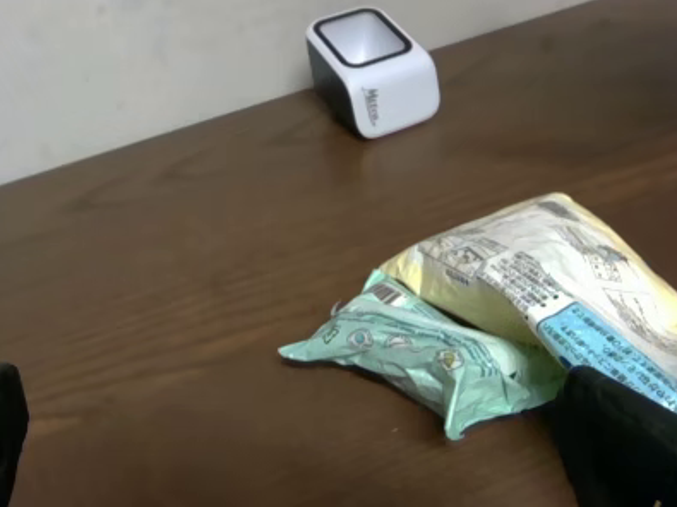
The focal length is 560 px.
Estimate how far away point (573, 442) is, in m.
0.089
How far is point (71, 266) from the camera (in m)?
0.419
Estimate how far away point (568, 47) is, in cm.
60.3
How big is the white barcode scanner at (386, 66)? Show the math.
Physical span: about 11.2 cm
Endpoints: (316, 87), (428, 55)
Span in the image = sqrt((428 - 316)^2 + (87 - 55)^2) = 116 px
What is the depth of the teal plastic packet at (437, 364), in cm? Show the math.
Physical span: about 10.3 cm
Endpoints: (332, 313), (528, 408)
Span in the image = sqrt((528 - 332)^2 + (408 - 313)^2) = 218 px
Distance = focal length * physical span / span in the image = 560 * 10.3 / 218 = 26.5 cm
